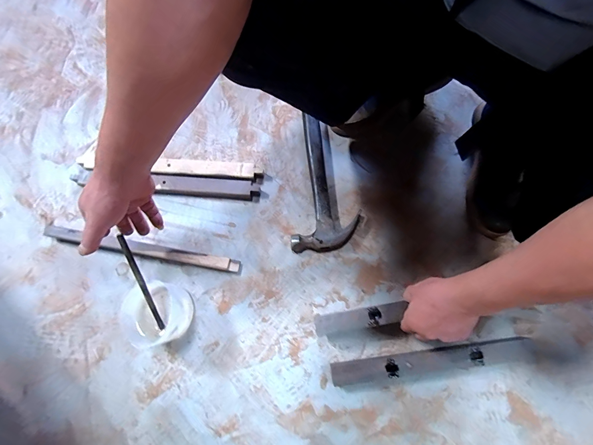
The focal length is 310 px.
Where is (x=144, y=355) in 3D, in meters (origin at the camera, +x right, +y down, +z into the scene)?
(-0.259, 0.227, 0.524)

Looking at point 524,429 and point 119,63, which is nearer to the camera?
point 119,63

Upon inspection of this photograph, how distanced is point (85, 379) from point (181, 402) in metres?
0.169

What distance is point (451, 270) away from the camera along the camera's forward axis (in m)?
0.562

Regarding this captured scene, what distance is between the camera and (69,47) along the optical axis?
69.1 centimetres

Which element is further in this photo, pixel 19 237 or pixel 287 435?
pixel 19 237

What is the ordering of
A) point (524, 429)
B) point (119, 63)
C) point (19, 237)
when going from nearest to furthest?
point (119, 63)
point (524, 429)
point (19, 237)

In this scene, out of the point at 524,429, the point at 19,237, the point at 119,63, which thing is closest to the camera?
the point at 119,63

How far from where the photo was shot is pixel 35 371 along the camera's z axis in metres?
0.522

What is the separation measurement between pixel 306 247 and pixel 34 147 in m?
0.589

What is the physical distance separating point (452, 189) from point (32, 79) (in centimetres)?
91.4

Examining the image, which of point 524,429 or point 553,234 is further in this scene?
point 524,429

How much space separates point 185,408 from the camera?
0.504m

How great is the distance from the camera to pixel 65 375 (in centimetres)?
52.0

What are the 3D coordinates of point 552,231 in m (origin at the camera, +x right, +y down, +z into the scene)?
(0.239, 0.008, 0.287)

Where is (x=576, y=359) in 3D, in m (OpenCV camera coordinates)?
(0.465, 0.228, 0.509)

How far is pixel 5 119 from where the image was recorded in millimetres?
644

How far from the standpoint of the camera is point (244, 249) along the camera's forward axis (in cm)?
56.8

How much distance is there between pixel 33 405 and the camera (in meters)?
0.508

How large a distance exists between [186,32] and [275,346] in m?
0.463

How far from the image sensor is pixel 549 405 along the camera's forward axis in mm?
496

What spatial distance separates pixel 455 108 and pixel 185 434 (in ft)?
2.561

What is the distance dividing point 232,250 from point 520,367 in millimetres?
529
